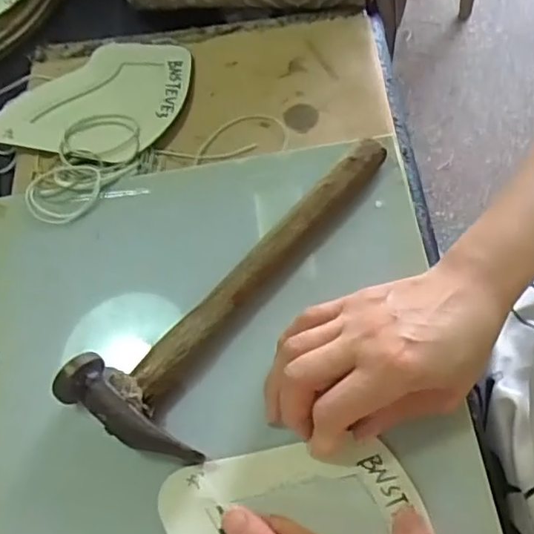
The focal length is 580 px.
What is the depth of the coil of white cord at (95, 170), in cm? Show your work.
Opposite edges: (26, 205), (139, 130)
Real size ≈ 9.9 cm
Size in pixels = sqrt((139 - 26)^2 + (205 - 130)^2) = 136 px
Distance from the camera = focal length * real size / size in pixels = 580 * 9.9 / 136 = 42.2 cm
